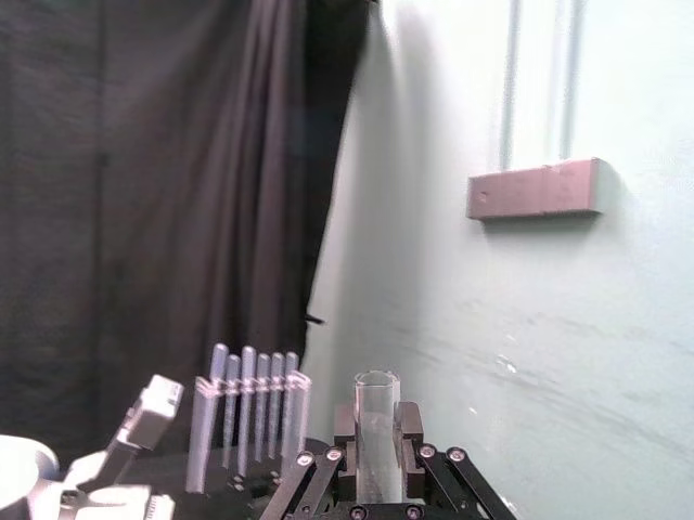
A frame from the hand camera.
1. Which is farther out, the surface at <607, 157> or the surface at <256, 109>? Answer in a sentence.
The farther one is the surface at <256, 109>.
2. Need depth of the surface at <396, 414> from the camera. Measure in meters. Tell me briefly.
Depth: 0.159 metres.
3. From the viewpoint of this shot, is the surface at <78, 384> under 2 metres away?
yes
4. Measure the surface at <326, 155> to the surface at <525, 239>, straight line. Measure in meters. Tell me briefly.
approx 0.695 metres
5. Estimate the real-world distance between the surface at <78, 384> and the surface at <607, 157>. Measure in meters. Tell me briefly.
Just about 1.328 metres.
6. What's the camera's distance to the surface at <326, 155> in meters? Tell me briefly.
1.304 metres from the camera.
7. Guess how far the surface at <458, 420> is from the lens. Measure in meters. Tell me briefly.
0.942 metres, roughly.
